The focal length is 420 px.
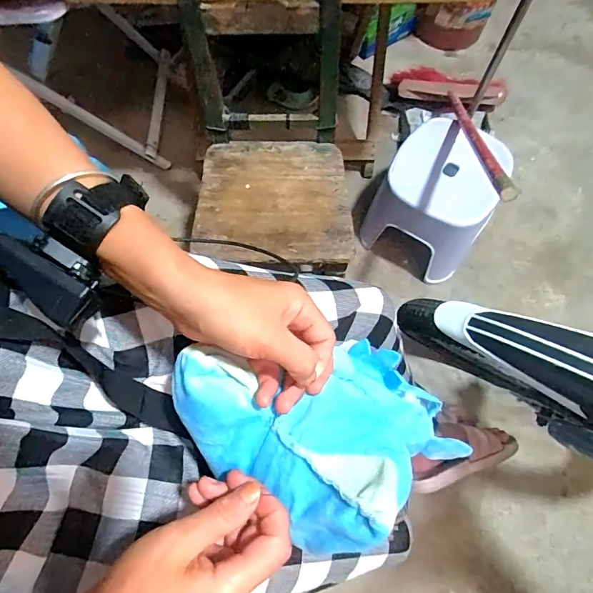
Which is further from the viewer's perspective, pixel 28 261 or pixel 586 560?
pixel 586 560

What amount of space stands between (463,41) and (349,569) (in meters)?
1.497

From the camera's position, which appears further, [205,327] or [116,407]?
[116,407]

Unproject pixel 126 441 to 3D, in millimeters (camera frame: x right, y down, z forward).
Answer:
(-140, 119, 346)

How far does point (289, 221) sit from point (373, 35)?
82.0 centimetres

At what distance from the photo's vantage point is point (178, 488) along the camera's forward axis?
0.356 metres

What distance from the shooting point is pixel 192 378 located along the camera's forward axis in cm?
28.9

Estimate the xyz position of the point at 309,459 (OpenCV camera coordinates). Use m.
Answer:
(0.008, 0.107, 0.276)

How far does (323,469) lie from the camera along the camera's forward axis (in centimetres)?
27.0

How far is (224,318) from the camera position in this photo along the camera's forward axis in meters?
0.257

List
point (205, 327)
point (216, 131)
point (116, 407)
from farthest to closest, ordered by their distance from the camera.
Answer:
point (216, 131)
point (116, 407)
point (205, 327)

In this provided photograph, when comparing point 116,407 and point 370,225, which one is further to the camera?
point 370,225

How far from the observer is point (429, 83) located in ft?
3.737

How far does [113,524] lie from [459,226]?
0.761 m

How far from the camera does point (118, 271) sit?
0.871 ft

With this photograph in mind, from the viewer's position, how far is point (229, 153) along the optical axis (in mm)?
797

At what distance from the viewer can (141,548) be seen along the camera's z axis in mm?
243

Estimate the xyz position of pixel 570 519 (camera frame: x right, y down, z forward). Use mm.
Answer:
(554, 450, 849)

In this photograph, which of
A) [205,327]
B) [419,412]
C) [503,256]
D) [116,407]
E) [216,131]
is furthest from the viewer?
[503,256]

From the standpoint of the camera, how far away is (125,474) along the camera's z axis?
13.49 inches

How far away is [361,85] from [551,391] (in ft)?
3.528

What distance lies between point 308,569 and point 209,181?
63.3 centimetres

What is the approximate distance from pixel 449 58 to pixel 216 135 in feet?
2.920
